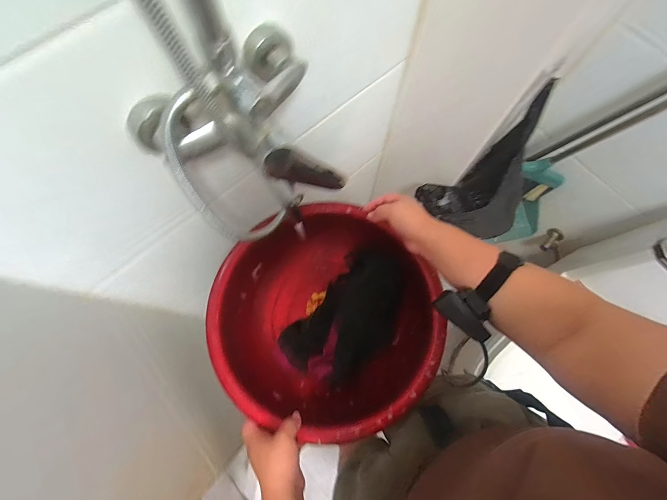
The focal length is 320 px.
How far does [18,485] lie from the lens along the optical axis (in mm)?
234

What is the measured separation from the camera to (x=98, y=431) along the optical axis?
1.104ft

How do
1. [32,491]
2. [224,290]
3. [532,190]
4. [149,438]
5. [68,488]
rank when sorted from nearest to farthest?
1. [32,491]
2. [68,488]
3. [149,438]
4. [224,290]
5. [532,190]

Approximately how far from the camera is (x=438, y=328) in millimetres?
479

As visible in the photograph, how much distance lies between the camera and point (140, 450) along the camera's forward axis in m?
0.36

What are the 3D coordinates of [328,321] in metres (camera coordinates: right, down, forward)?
(-0.010, 0.130, 0.588)

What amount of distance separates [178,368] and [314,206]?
13.55 inches

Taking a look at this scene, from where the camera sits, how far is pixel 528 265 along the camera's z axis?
0.37 meters

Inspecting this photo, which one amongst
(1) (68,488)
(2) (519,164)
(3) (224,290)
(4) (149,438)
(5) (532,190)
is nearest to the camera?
(1) (68,488)

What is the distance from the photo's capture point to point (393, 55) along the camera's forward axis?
1.931 ft

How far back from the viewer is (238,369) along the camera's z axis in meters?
0.51

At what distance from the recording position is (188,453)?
40.8cm

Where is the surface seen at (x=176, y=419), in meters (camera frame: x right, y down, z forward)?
(-0.212, 0.229, 0.432)

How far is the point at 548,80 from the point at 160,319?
815 mm

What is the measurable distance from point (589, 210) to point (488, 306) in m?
0.90

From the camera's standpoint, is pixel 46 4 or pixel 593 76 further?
pixel 593 76

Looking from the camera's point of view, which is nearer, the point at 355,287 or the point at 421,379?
the point at 421,379

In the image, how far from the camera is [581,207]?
1015 millimetres

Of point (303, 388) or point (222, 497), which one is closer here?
point (303, 388)

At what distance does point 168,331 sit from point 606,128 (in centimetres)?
119.0

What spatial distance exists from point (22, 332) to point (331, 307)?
16.46 inches

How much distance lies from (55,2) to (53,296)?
37.9 cm

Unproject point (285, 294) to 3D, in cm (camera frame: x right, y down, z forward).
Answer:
(-9.3, 8.6, 61.8)
